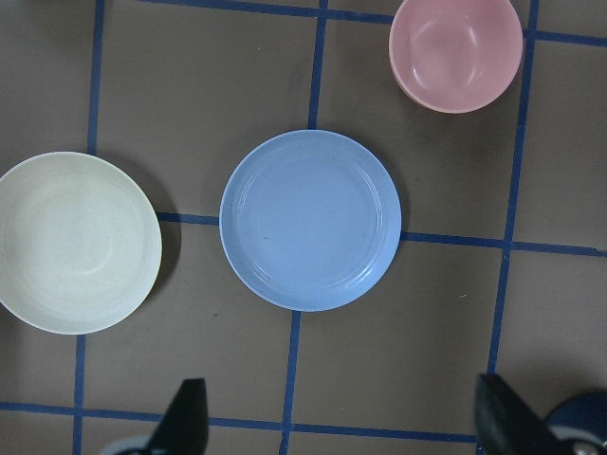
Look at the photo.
How far does the spot at (x=574, y=388) lie from the point of view of this shot? (Unit: cm) Number only.
=> 53.5
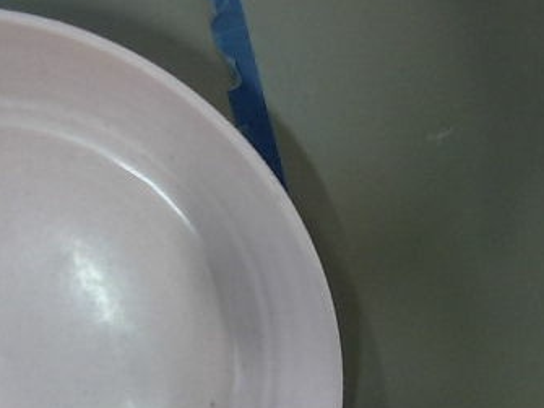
How far does the spot at (x=289, y=140) lie from the point of view of this shot? (Unit: cm) Number only.
=> 21.7
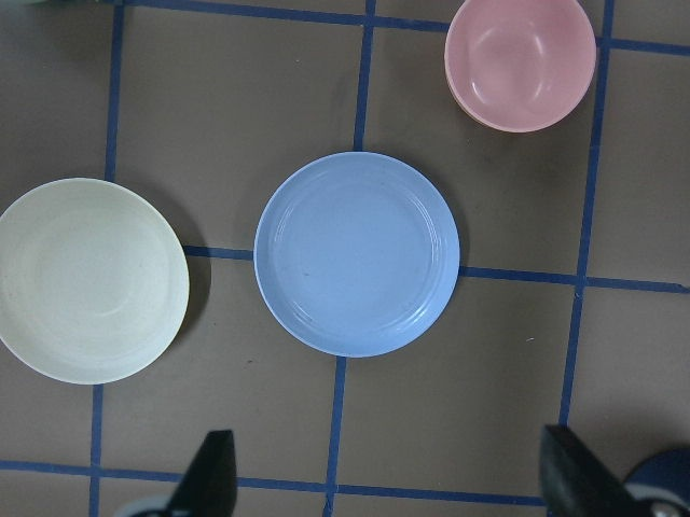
How far does the spot at (x=272, y=236) lie from the point of view of this shot? (Unit: cm) Number only.
=> 49.5
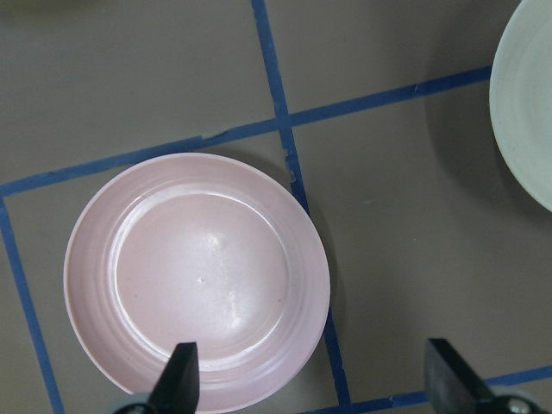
How far does the spot at (x=519, y=23) lie from the point of view of this shot? (Unit: cm) Number only.
=> 26.3
